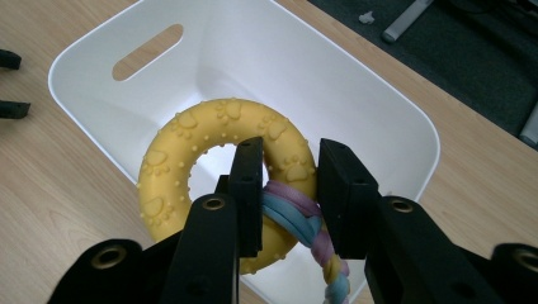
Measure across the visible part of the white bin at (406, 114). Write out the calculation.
Physical size ≈ 26.3 cm
Opposite edges: (49, 81), (413, 104)
Size in pixels = sqrt((413 - 49)^2 + (104 - 81)^2) = 365 px
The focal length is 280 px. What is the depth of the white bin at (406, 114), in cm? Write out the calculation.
Depth = focal length * physical size / size in pixels = 280 * 26.3 / 365 = 20.2 cm
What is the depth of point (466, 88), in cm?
124.5
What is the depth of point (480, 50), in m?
1.335
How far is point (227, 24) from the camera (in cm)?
28.3
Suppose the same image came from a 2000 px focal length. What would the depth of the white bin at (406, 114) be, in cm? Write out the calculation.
Depth = focal length * physical size / size in pixels = 2000 * 26.3 / 365 = 144.1 cm
